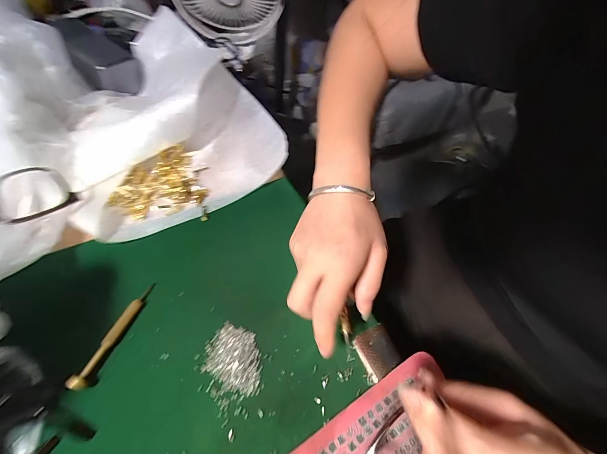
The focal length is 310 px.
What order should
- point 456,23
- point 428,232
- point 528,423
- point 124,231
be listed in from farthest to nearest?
point 428,232 > point 124,231 > point 456,23 > point 528,423

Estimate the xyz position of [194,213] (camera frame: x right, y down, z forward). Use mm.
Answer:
(-119, -15, 335)

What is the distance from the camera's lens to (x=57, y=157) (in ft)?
1.06

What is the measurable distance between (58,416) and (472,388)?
29.5cm

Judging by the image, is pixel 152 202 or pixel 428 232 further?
pixel 428 232

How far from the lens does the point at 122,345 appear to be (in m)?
0.26

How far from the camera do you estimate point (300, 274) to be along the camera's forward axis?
233 millimetres

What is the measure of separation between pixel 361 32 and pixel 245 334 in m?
0.30

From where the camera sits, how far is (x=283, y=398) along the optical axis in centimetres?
25.1

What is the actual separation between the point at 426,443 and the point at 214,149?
34.2cm

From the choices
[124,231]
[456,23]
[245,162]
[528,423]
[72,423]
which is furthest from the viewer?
[245,162]

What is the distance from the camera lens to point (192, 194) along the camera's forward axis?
34.6 centimetres

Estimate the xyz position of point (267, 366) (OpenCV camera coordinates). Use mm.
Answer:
(-31, 120, 263)

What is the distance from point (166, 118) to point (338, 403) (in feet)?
1.03

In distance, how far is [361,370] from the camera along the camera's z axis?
266 millimetres

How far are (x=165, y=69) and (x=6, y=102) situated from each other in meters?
0.17

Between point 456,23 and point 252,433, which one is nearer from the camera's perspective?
point 252,433

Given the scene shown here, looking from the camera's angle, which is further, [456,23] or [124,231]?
[124,231]

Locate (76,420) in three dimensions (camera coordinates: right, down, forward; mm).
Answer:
(-172, 146, 232)

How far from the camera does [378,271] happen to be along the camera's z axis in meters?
0.24

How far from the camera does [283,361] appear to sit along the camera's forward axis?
26.6 cm

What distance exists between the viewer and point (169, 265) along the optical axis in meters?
0.30

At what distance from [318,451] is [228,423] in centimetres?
7.3
